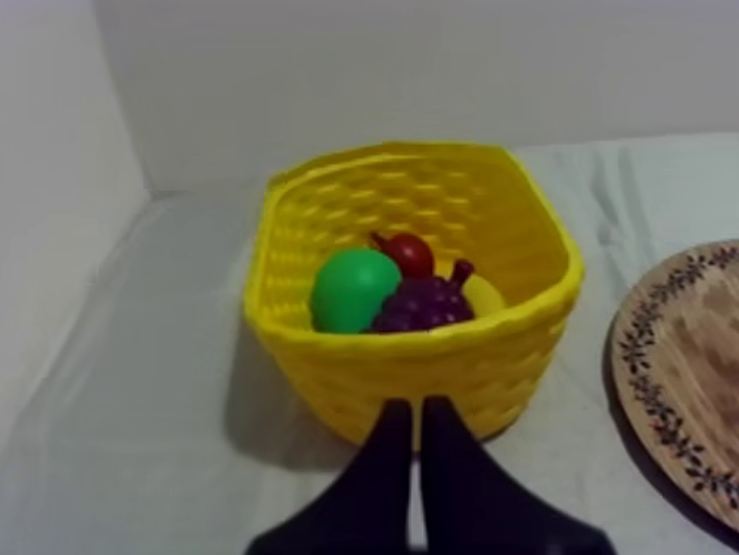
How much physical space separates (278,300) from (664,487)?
0.875ft

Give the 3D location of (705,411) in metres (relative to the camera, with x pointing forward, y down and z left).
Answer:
(0.306, 0.084, -0.210)

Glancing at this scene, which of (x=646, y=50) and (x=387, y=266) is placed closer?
(x=387, y=266)

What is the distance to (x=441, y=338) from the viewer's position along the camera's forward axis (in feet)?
0.845

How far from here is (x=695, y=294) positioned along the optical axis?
392 millimetres

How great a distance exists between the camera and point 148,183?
728 millimetres

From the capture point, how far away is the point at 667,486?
0.902 ft

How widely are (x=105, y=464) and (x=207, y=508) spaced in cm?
9.7

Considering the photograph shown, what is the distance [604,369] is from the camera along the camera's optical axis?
362 mm

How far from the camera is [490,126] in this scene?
670 mm

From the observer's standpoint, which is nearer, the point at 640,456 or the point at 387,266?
the point at 640,456

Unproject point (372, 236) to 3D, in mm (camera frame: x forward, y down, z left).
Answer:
(482, -34, -2)

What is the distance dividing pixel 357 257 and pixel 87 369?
26.3cm

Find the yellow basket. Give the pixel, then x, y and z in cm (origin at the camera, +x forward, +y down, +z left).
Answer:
(409, 381), at (27.2, 5.0, -1.9)

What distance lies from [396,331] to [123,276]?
0.374 meters

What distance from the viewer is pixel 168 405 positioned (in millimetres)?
403

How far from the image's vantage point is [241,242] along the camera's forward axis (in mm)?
588

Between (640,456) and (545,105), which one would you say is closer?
(640,456)
